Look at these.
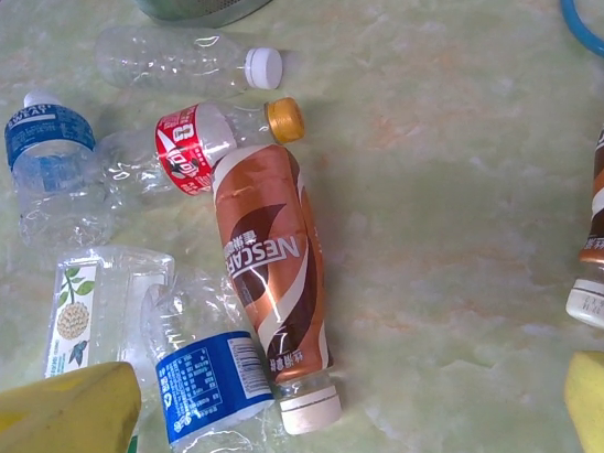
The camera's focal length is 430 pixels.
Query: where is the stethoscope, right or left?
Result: Right.
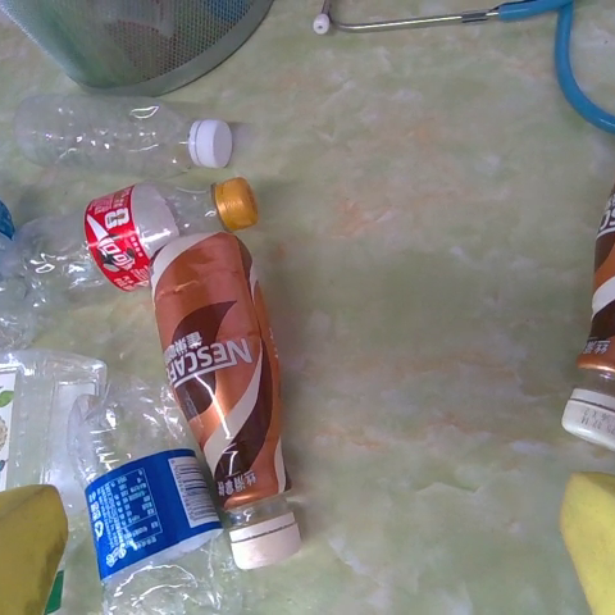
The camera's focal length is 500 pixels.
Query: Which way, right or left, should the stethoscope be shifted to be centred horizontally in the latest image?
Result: Left.
